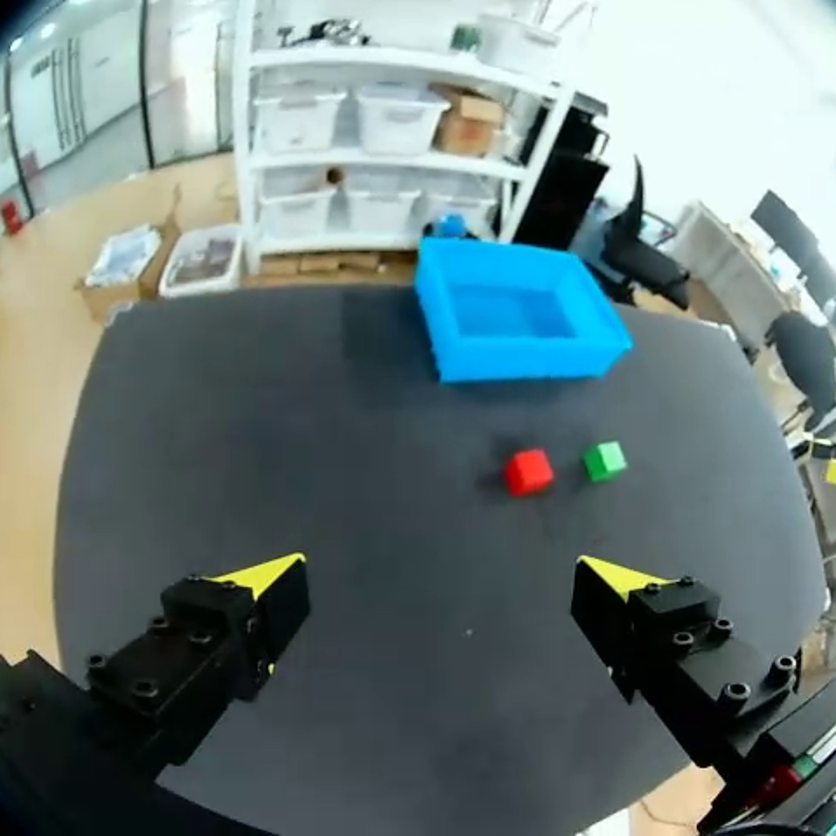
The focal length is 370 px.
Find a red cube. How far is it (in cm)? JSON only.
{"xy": [526, 474], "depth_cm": 31.9}
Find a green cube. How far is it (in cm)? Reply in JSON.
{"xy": [605, 460], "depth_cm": 34.8}
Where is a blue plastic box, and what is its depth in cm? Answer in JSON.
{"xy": [512, 309], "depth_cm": 46.3}
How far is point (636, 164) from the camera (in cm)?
103.3
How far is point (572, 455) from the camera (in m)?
0.375
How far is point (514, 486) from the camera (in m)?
0.332
